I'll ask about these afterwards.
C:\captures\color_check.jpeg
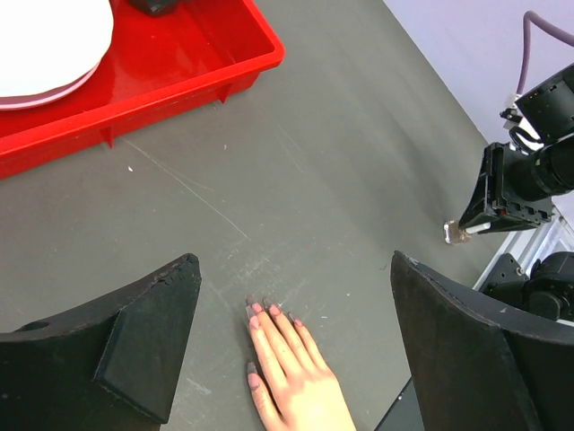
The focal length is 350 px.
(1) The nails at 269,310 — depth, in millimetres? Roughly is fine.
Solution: 387
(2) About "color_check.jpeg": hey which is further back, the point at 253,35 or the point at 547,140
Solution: point at 253,35
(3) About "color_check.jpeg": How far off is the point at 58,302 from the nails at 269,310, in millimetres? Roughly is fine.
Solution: 203
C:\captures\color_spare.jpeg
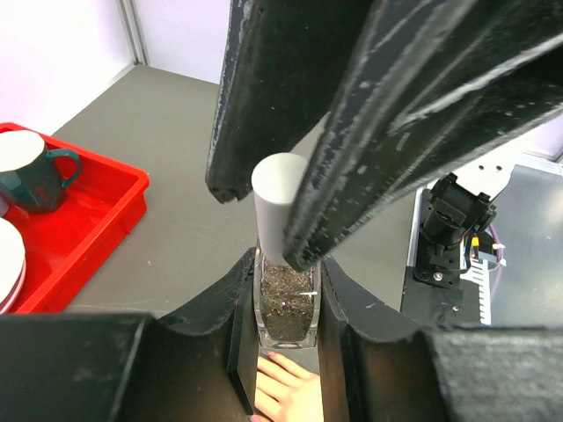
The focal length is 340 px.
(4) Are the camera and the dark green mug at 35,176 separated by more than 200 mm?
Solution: Yes.
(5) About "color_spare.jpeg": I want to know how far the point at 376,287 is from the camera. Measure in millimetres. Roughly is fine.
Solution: 518
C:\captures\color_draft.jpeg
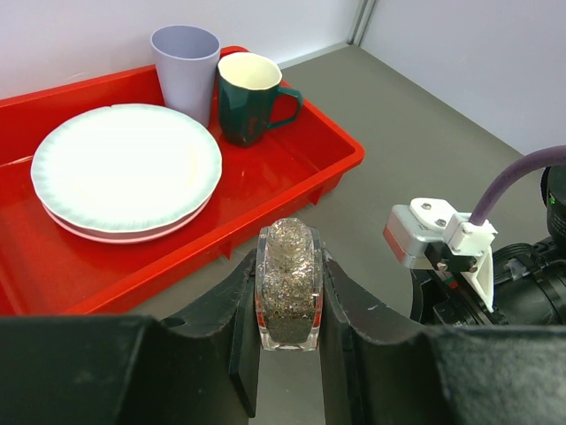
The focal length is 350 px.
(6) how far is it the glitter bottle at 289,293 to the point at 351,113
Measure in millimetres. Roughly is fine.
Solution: 586
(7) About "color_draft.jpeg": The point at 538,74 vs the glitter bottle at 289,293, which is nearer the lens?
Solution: glitter bottle at 289,293
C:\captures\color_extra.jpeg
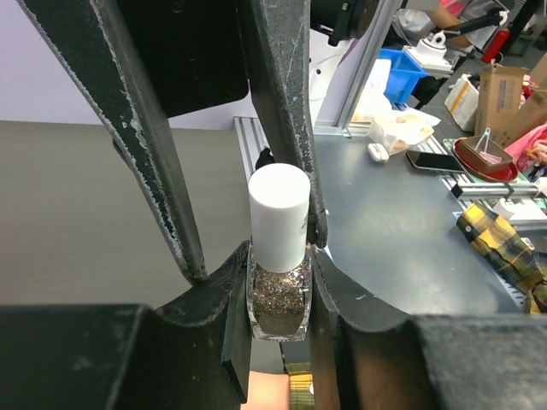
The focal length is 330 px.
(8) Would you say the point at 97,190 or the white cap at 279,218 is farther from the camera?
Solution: point at 97,190
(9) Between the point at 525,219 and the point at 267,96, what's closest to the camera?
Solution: point at 267,96
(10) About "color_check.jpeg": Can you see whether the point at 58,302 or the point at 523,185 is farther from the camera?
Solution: point at 523,185
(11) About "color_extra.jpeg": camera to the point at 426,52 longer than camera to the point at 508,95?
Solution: No.
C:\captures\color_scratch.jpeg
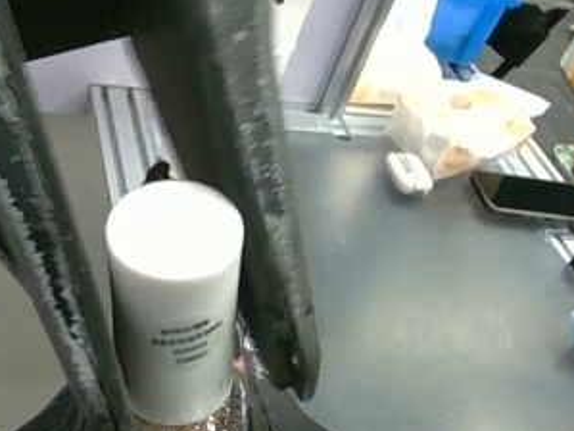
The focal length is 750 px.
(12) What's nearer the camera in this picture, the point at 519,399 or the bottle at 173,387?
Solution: bottle at 173,387
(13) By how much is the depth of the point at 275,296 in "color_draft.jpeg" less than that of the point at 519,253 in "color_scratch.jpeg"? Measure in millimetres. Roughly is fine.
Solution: 768
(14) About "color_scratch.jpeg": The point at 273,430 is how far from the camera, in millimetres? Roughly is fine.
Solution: 103
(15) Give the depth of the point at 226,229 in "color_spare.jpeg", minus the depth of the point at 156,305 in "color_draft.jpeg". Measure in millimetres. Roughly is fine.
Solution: 201
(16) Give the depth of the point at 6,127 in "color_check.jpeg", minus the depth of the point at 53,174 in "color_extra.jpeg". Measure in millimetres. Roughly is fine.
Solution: -281
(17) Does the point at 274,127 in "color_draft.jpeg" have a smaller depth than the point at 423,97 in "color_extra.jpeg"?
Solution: Yes.
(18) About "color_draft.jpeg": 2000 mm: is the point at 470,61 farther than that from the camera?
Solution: No.
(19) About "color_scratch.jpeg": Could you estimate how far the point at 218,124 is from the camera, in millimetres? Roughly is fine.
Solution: 86
